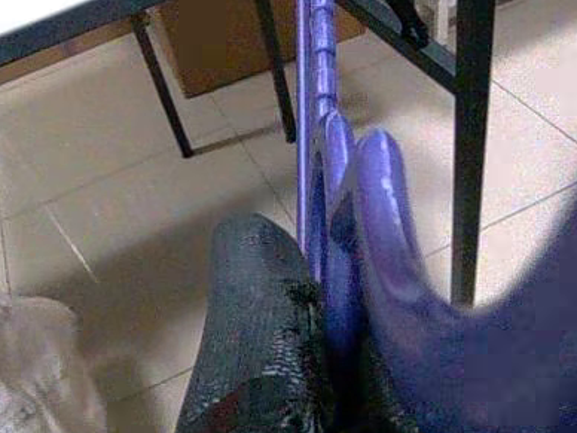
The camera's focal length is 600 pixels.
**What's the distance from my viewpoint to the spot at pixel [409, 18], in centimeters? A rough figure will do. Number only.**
60

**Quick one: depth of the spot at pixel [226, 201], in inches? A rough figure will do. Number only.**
44

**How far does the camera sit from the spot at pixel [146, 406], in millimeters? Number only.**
868

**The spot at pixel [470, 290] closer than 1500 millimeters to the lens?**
yes

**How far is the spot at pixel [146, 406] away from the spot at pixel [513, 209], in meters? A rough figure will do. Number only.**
0.66

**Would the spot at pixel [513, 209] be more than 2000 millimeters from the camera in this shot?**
no

